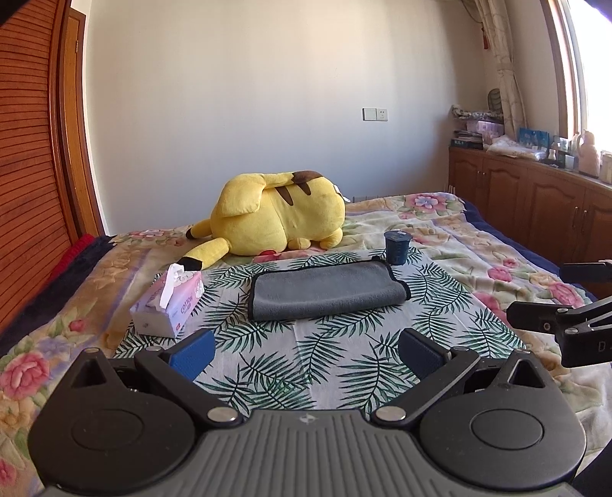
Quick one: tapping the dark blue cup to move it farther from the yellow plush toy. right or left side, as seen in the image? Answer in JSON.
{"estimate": "left"}
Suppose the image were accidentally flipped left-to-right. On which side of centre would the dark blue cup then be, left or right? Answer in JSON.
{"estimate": "left"}
